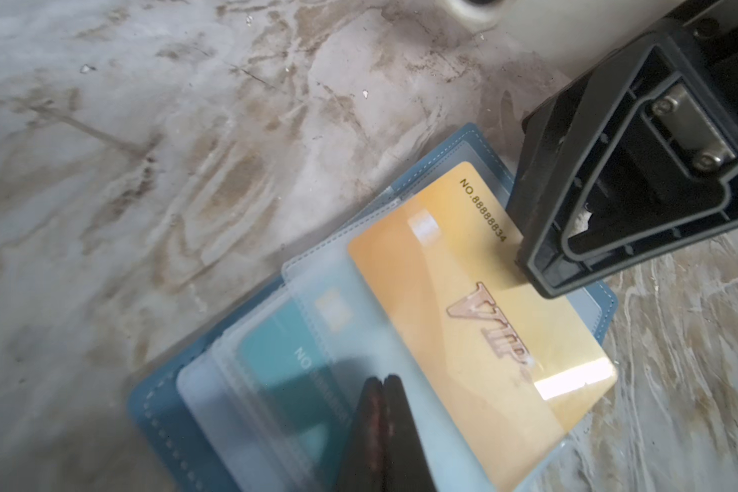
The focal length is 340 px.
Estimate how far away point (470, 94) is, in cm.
19.1
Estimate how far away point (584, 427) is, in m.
0.136
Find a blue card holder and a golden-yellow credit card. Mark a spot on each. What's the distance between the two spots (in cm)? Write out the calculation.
Blue card holder: pixel (162, 415), depth ≈ 8.5 cm
Golden-yellow credit card: pixel (516, 365), depth ≈ 9.8 cm
Offset in the image plane ≈ 9.4 cm
Depth offset = 9.8 - 8.5 = 1.3 cm
Straight-line distance = √(offset in the image plane² + depth offset²) = √(9.4² + 1.3²) = 9.5 cm
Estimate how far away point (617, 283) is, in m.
0.177
